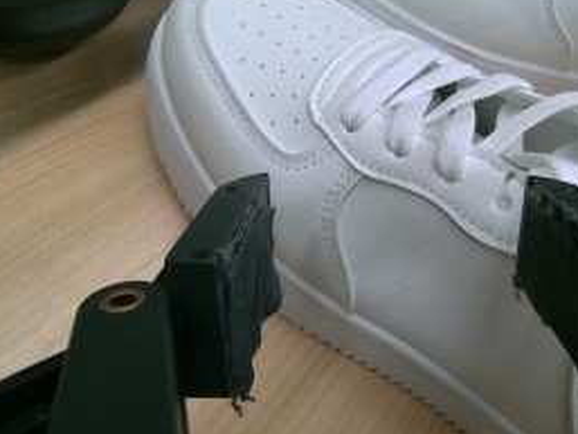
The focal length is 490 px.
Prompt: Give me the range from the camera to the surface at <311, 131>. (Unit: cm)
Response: 14.9 cm

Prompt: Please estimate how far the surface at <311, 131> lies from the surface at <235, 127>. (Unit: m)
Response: 0.026 m

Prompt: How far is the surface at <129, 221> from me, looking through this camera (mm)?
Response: 189 mm

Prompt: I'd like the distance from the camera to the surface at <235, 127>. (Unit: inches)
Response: 6.2 in

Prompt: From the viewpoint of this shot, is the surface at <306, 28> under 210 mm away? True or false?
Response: true

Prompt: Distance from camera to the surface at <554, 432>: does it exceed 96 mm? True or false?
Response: true

